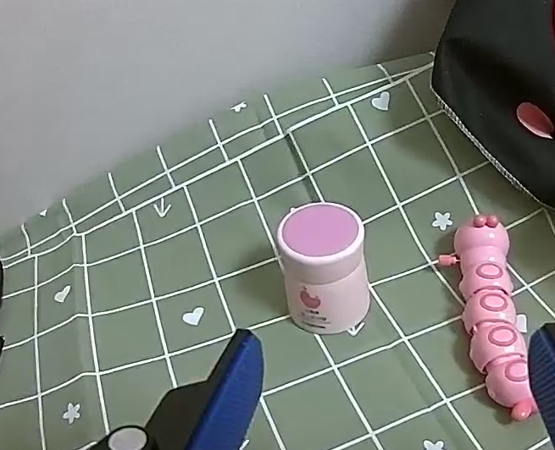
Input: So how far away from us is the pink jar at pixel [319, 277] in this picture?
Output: 290 mm.
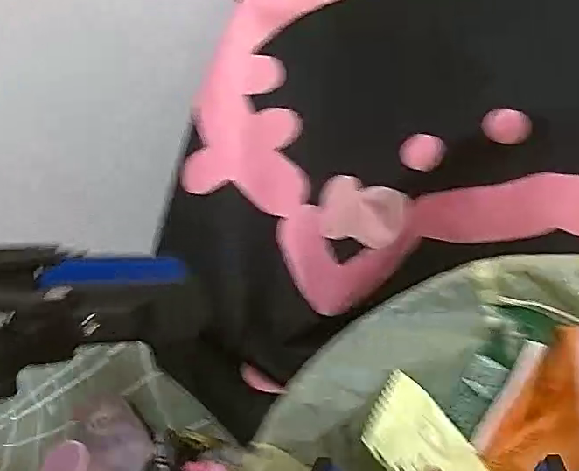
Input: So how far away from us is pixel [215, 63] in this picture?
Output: 316 mm.
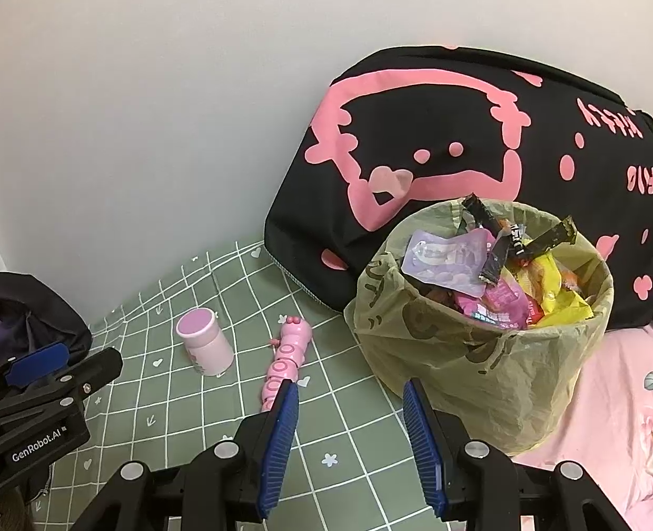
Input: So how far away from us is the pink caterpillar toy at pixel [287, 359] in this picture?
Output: 342 mm.
